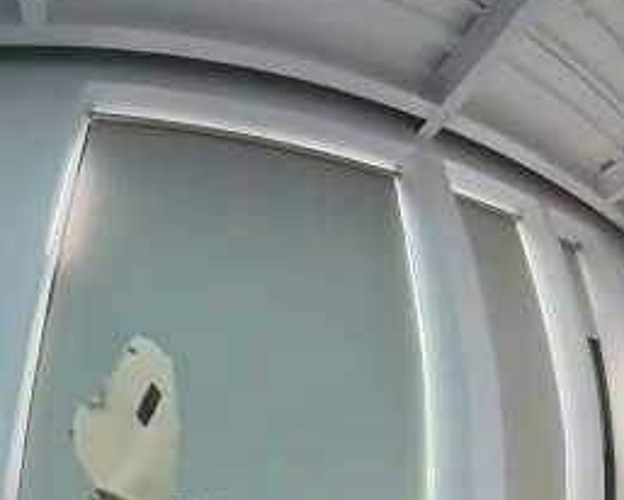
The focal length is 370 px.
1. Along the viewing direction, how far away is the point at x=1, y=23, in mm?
1080
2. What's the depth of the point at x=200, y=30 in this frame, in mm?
1495
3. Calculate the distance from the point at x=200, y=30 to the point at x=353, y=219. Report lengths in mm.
1092
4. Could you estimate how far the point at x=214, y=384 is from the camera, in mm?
1157
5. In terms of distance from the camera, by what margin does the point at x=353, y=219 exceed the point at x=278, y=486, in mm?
743
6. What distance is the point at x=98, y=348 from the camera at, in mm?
1011
